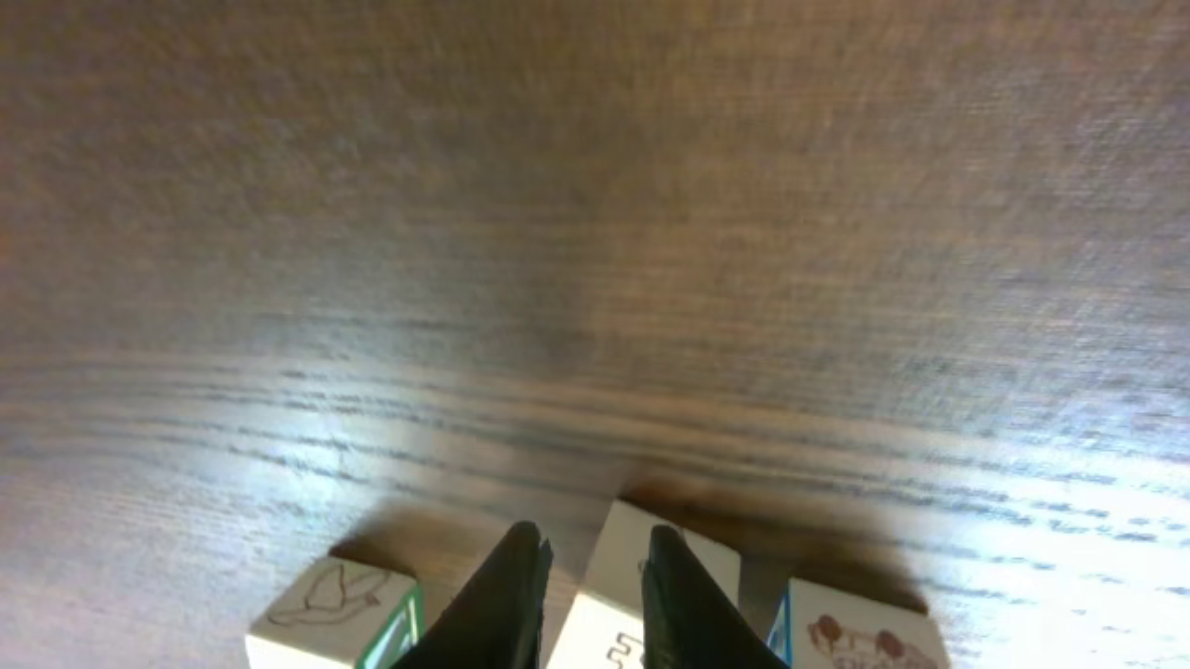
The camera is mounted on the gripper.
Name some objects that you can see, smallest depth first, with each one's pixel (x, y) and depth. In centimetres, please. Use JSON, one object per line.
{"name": "wooden toy block", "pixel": [603, 629], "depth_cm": 11.4}
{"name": "wooden toy block", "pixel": [817, 627], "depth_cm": 11.7}
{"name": "wooden toy block", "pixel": [339, 614], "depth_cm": 14.8}

